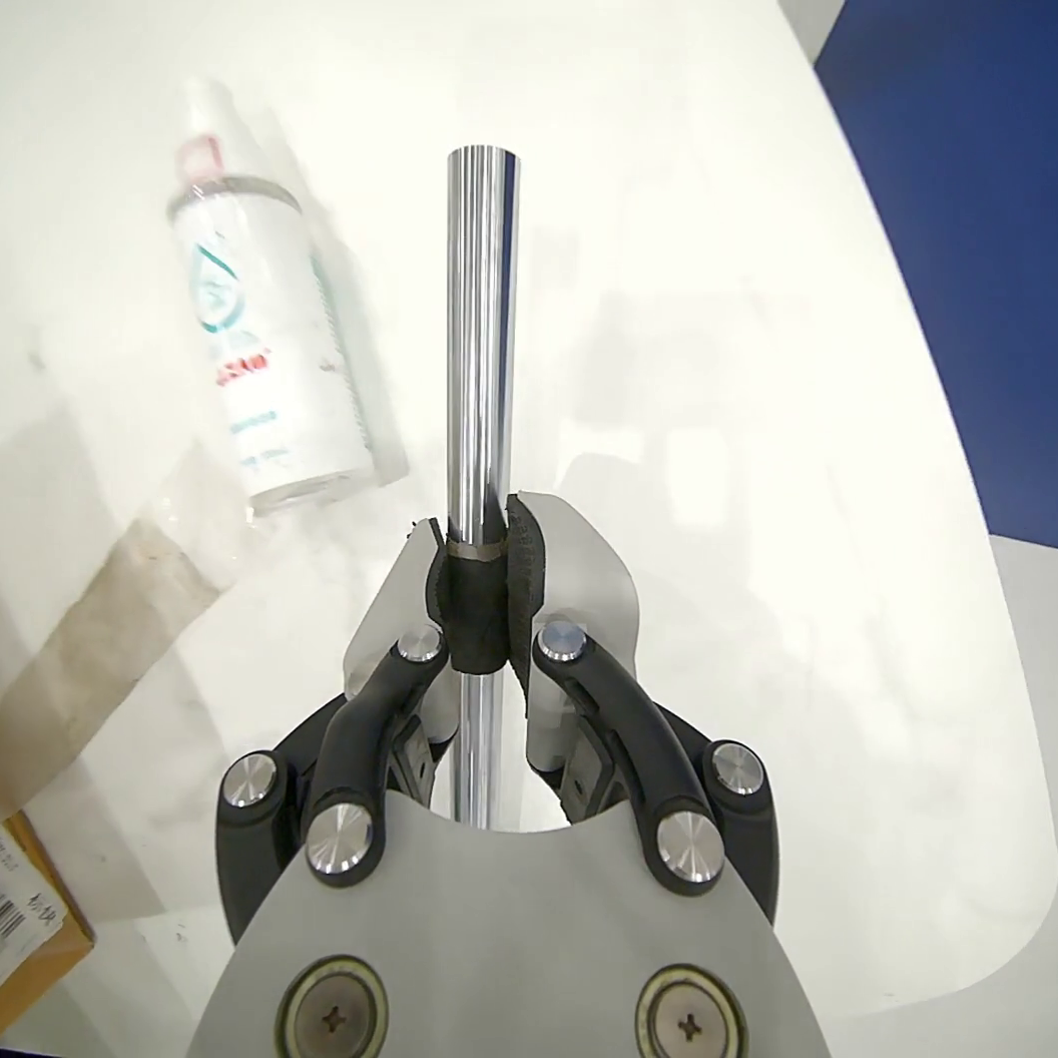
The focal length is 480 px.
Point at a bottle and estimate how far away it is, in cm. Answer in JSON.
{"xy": [262, 307], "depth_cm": 13.0}
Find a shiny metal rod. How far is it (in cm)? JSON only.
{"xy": [481, 174], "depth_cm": 9.7}
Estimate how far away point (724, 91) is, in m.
0.137
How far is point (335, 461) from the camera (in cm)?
13.6
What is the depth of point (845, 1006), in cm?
15.9
